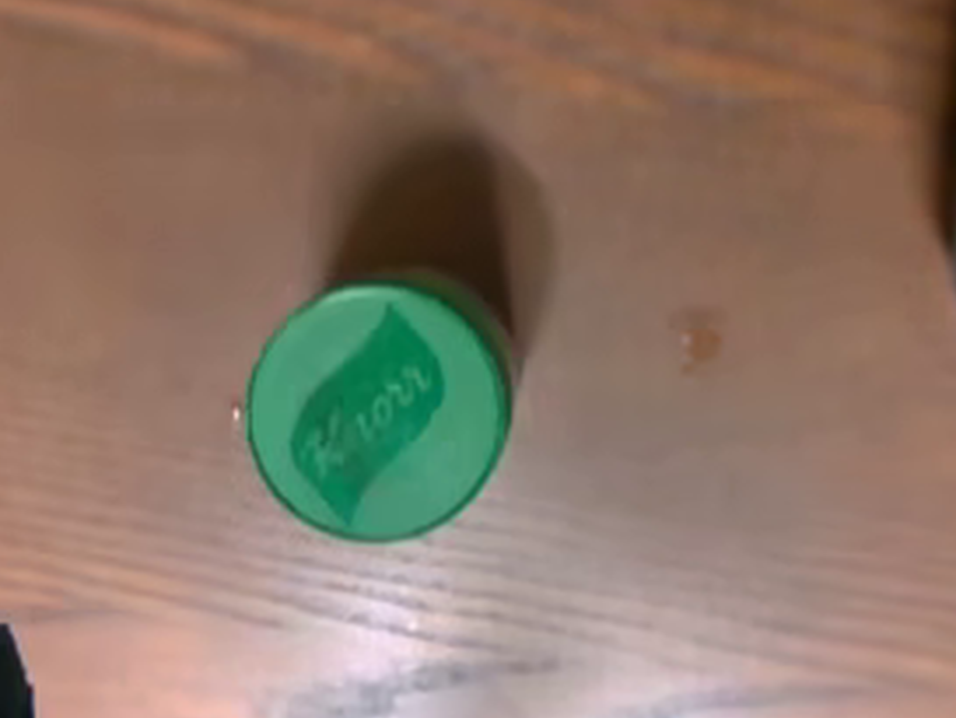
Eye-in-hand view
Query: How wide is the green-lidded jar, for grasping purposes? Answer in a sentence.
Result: It measures about 6.5cm.
